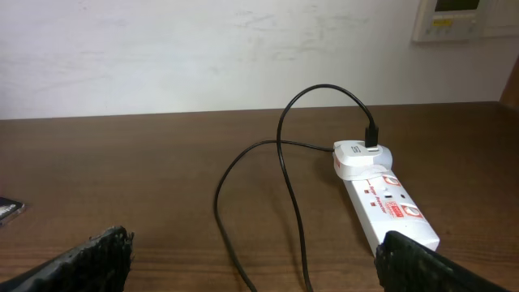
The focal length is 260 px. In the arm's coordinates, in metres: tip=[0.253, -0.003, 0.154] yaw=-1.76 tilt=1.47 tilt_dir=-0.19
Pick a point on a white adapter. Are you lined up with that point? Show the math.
White adapter: at (386, 209)
Spot straight below the gripper: below the picture
Offset right in the picture ≈ 0.137 m
Offset up in the picture ≈ 0.156 m
Picture right, in the arm's axes = (cos(yaw), sin(yaw)) = (cos(-1.76), sin(-1.76)) = (-0.188, -0.982)
Picture up, in the arm's axes = (-sin(yaw), cos(yaw)) = (0.982, -0.188)
Move = offset right · picture right + offset up · picture up = 0.137 · (-0.188, -0.982) + 0.156 · (0.982, -0.188) = (0.127, -0.164) m
Target = tip + move = (0.253, -0.003) + (0.127, -0.164) = (0.380, -0.167) m
Length of the move = √(0.127² + (-0.164)²) = 0.207 m
Lined up (within 0.02 m)? 0.207 ≥ 0.02, so no
